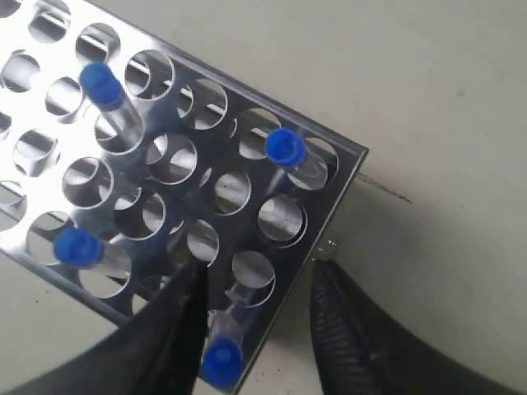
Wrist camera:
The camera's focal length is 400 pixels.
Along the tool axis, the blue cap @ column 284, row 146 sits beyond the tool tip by 2.6 centimeters.
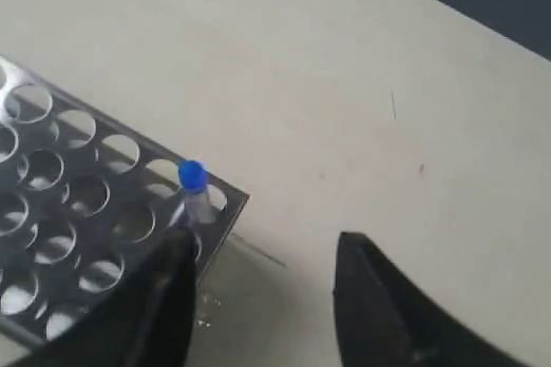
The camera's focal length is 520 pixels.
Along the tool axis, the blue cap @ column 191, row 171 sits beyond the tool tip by 11.1 centimeters.
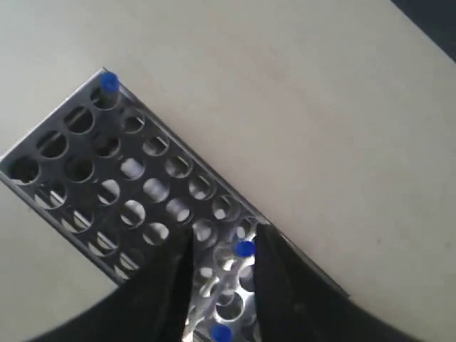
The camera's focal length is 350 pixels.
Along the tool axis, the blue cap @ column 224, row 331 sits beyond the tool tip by 7.8 centimeters.
